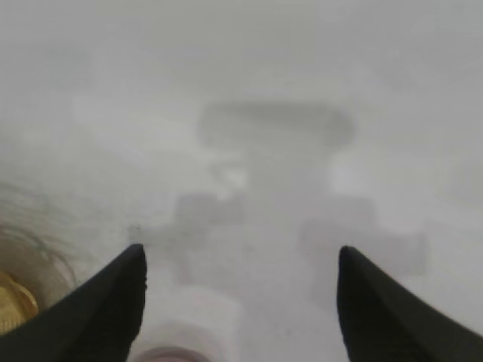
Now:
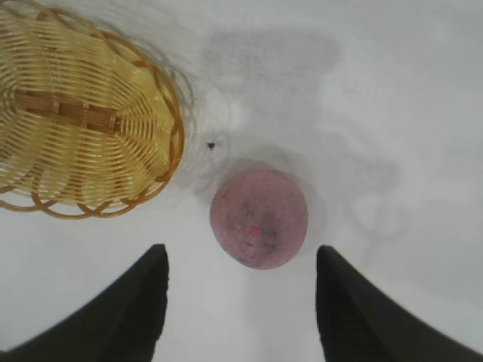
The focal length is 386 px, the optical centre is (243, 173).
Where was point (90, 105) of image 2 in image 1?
out of view
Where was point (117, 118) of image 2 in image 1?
out of view
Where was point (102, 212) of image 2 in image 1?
out of view
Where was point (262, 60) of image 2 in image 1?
[145, 229]
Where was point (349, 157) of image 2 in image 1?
[262, 322]
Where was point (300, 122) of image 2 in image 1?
[199, 290]
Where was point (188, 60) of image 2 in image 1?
[66, 242]
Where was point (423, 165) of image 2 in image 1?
hidden
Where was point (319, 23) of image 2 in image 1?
[198, 182]
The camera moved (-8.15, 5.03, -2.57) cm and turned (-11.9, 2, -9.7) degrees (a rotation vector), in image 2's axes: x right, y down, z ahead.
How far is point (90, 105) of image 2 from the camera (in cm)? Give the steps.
Same point in image 1: out of view, so can't triangulate
Depth by eye ~ 26.2 cm
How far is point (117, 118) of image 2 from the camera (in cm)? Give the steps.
Same point in image 1: out of view, so can't triangulate
Depth by eye ~ 26.2 cm
